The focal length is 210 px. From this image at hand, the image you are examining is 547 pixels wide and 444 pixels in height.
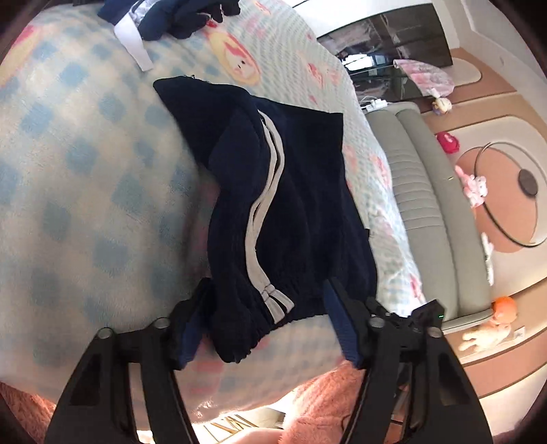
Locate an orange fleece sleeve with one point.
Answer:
(327, 405)

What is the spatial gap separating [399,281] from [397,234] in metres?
0.319

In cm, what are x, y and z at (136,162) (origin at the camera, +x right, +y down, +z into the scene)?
(-6.6, -3.2, 8.7)

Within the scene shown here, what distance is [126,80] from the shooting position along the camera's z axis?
0.081 metres

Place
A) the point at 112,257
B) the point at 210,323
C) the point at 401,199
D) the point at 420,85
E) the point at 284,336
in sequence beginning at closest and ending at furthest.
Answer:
the point at 112,257, the point at 210,323, the point at 284,336, the point at 401,199, the point at 420,85

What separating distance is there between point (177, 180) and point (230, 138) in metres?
0.039

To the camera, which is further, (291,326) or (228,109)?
(291,326)

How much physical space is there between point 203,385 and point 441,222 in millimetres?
1184

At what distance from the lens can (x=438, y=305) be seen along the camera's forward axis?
0.253m

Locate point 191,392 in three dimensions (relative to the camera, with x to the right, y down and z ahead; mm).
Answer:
(-44, 96, 87)

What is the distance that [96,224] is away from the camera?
0.067 meters

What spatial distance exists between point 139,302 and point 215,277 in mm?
41

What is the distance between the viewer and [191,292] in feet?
0.342

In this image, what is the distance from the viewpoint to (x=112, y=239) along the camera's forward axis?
74mm

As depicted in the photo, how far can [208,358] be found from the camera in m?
0.102

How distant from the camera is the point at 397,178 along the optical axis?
0.995 m

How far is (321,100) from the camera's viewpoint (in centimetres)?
57.9

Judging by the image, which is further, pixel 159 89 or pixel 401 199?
pixel 401 199
